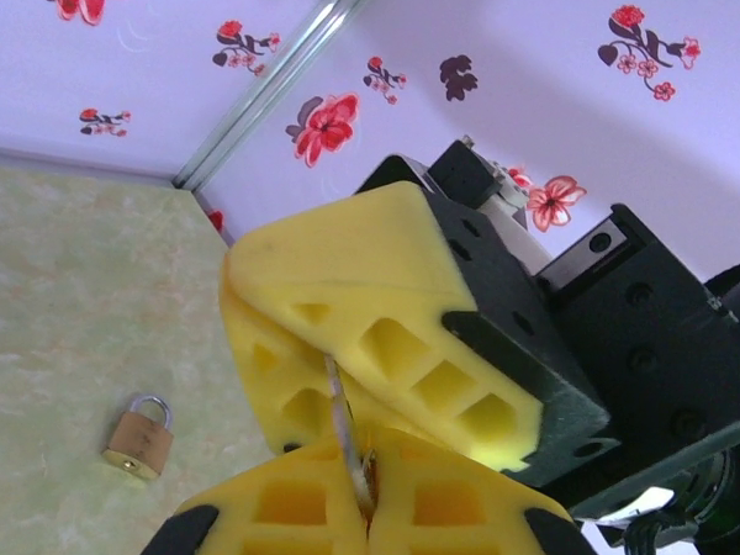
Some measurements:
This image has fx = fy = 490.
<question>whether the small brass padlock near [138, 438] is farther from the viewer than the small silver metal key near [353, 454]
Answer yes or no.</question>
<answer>yes</answer>
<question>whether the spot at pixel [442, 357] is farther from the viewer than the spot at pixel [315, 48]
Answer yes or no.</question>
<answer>no</answer>
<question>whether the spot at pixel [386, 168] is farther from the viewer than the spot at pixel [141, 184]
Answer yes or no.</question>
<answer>no</answer>
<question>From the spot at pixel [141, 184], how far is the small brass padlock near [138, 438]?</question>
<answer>38.5 cm</answer>
